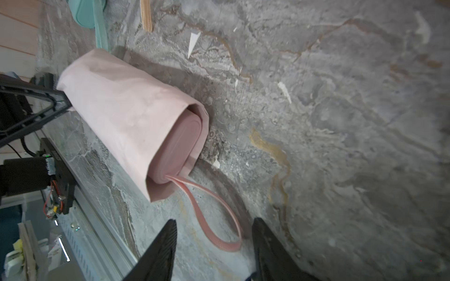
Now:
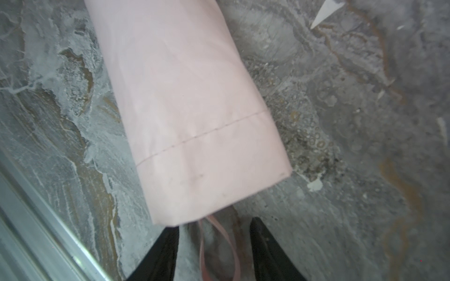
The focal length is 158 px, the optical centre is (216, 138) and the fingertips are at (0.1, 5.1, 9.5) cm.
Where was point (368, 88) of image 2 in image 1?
[227, 82]
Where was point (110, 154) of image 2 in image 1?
[120, 177]
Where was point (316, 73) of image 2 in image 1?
[197, 85]
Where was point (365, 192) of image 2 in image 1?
[246, 161]
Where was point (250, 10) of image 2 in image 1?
[158, 63]
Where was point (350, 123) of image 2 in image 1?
[223, 112]
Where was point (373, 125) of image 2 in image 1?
[237, 107]
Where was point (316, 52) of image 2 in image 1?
[194, 72]
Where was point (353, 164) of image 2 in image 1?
[233, 142]
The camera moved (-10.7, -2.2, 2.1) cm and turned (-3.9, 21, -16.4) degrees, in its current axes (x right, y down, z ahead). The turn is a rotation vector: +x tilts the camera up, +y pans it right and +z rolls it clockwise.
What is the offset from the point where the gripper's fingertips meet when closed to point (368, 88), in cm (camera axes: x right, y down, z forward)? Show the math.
Same point in image 1: (227, 82)
Lens distortion: small
Without the rotation = (227, 82) rotated by (3.9, -21, 16.4) degrees = (186, 65)
Shift in x = 186 - 368 = -182 px
Pixels from centre = 186 - 216 = -30 px
Depth = (focal length · move right - pixels from centre · move ahead) / shift = (158 · (-10.7) - (-30) · 2.1) / (-182) = (-1690.6 - (-63)) / (-182) = -1627.6 / (-182) = 8.9 cm
Right of the camera ≈ 8.6 cm
Down from the camera ≈ -2.7 cm
Offset = (right, down, depth) - fingertips = (8.6, -2.7, 8.9) - (0.1, 5.1, 9.5) = (8.5, -7.8, -0.6) cm
Between the fingers? no
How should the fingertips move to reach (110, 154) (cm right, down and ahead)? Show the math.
Same point in image 1: (120, 177)
Lens distortion: small
Without the rotation = (120, 177) rotated by (3.9, -21, 16.4) degrees = (4, 129)
Shift in x = 4 - 110 = -106 px
Pixels from centre = 4 - 216 = -212 px
Depth = (focal length · move right - pixels from centre · move ahead) / shift = (158 · (-10.7) - (-212) · 2.1) / (-106) = (-1690.6 - (-445.2)) / (-106) = -1245.4 / (-106) = 11.7 cm
Right of the camera = (x - centre x) · depth / focal length = (110 - 216) · 11.7 / 158 = -7.8 cm
Down from the camera = (y - centre y) · depth / focal length = (154 - 138) · 11.7 / 158 = 1.2 cm
Offset = (right, down, depth) - fingertips = (-7.8, 1.2, 11.7) - (0.1, 5.1, 9.5) = (-7.9, -3.9, 2.2) cm
Between the fingers? no
